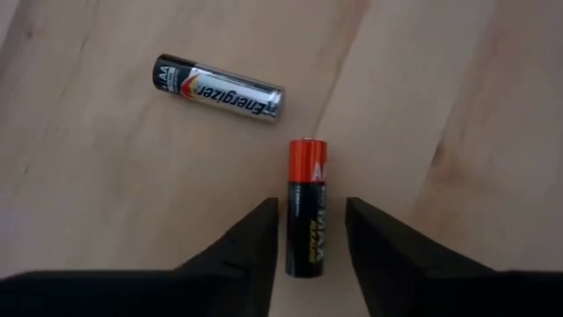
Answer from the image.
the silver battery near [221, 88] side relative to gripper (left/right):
Left.
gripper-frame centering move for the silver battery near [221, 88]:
Left by 3 cm, up by 4 cm.
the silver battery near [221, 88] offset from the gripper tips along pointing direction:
1 cm.
